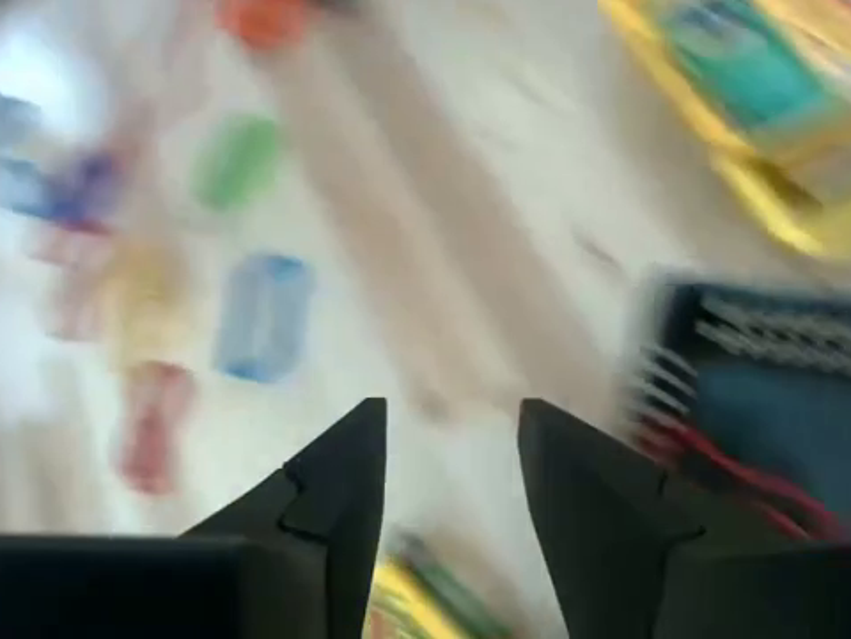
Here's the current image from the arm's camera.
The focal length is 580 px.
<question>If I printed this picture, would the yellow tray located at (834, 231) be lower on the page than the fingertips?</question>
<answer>No.</answer>
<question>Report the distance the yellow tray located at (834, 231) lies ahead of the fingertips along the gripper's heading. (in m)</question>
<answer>The approach depth from the fingertips to the yellow tray located at (834, 231) is about 0.069 metres.</answer>
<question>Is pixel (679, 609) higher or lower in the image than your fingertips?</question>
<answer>In the image, pixel (679, 609) appears lower than the fingertips.</answer>
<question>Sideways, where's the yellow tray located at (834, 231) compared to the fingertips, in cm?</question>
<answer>The side offset from the fingertips to the yellow tray located at (834, 231) works out to 11.6 centimetres right.</answer>
